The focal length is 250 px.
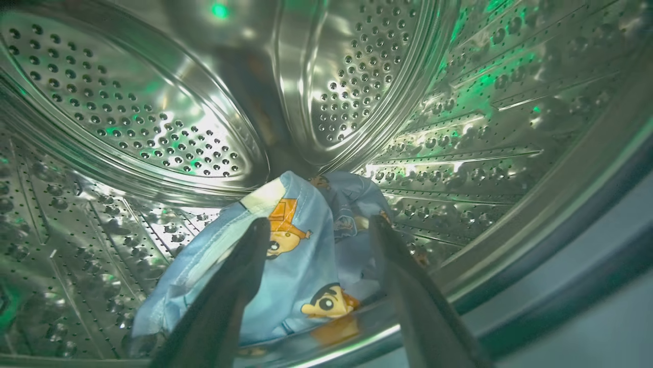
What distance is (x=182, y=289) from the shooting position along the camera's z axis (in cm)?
14.2

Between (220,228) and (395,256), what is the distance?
130 millimetres

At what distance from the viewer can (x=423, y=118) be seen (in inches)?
11.24

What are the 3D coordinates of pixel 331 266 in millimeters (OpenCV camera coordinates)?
(3, 57, 161)

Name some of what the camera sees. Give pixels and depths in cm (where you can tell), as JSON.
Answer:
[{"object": "steel drum", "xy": [152, 127]}, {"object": "clothes", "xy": [300, 266], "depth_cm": 15.2}]

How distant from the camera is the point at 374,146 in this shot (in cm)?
33.1

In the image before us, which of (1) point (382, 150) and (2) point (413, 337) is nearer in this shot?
(2) point (413, 337)

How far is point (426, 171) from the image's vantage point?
0.267m

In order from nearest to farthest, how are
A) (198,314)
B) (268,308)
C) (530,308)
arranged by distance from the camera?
(198,314), (530,308), (268,308)

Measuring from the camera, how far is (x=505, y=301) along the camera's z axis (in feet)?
0.307

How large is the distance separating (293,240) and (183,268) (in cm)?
6.8

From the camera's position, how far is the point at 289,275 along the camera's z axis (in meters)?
0.148

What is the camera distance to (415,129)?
292 mm

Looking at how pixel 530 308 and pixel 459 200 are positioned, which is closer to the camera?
pixel 530 308

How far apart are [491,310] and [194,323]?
105mm

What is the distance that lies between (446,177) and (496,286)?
0.547 feet

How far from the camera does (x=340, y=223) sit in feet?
0.623

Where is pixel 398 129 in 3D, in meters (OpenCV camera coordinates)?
(0.090, -0.060, 0.311)
